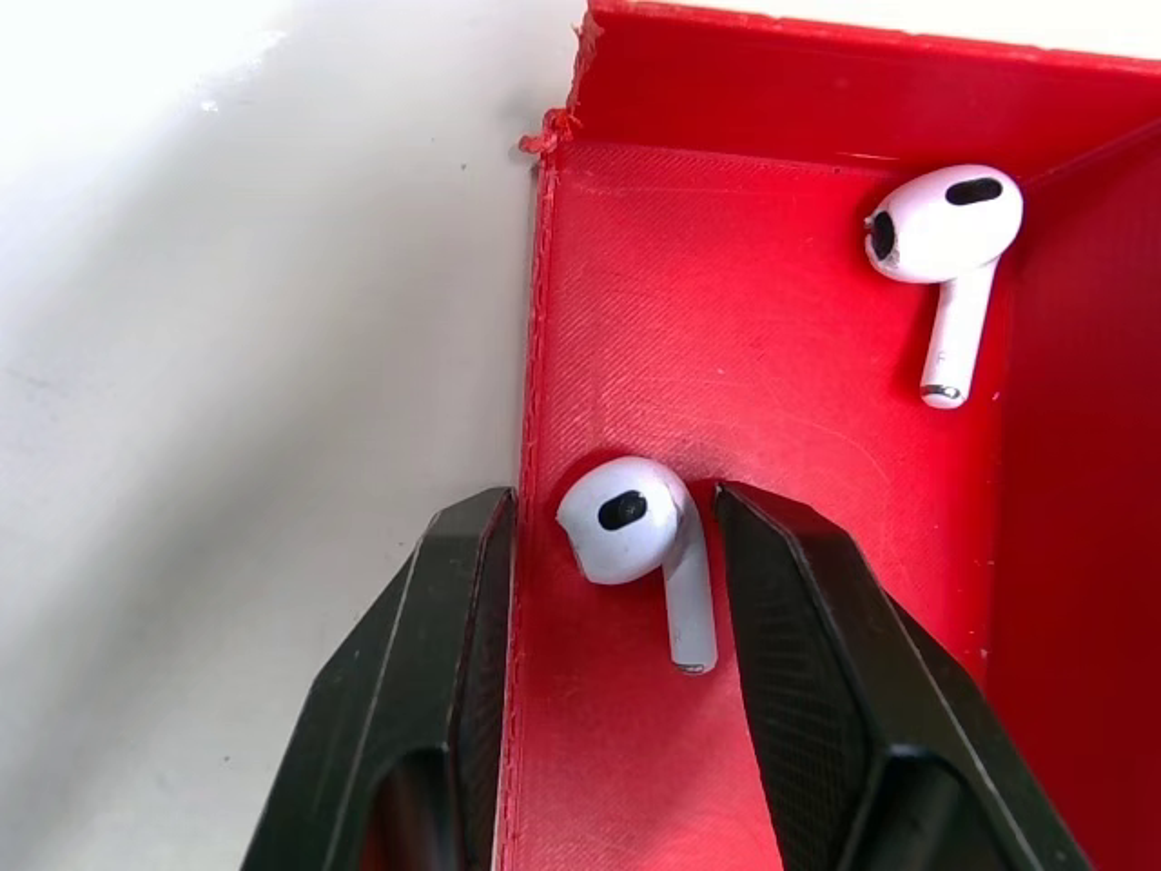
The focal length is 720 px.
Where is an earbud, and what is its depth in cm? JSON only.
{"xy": [940, 231], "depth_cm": 9.5}
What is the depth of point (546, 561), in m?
0.10
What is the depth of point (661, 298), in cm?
10.2
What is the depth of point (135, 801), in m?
0.10
